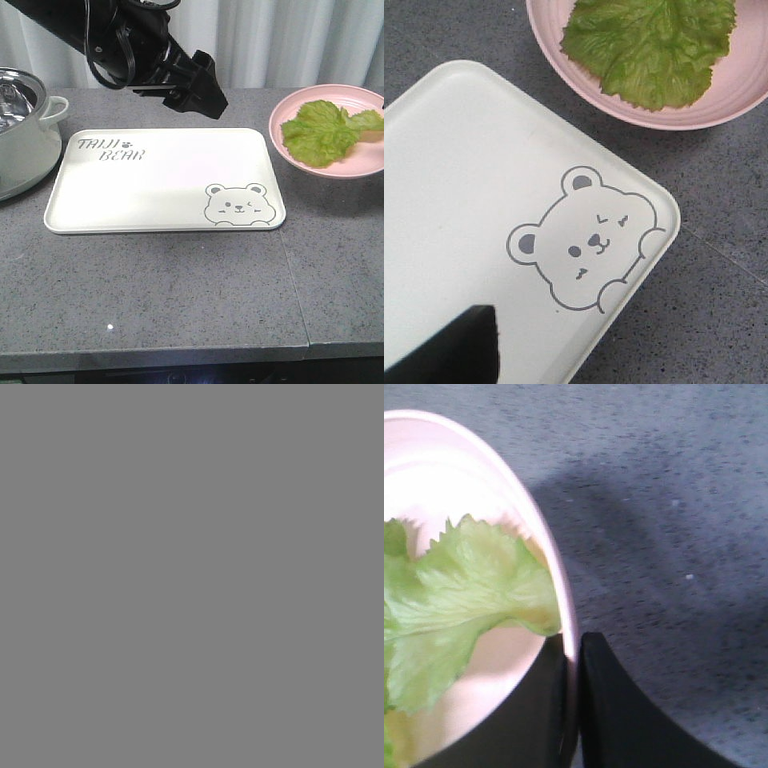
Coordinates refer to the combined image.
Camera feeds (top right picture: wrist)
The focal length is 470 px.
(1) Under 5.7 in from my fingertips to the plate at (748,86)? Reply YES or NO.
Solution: NO.
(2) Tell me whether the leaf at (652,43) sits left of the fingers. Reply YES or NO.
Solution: NO.
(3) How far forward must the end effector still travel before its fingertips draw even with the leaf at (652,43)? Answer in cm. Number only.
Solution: 31.9
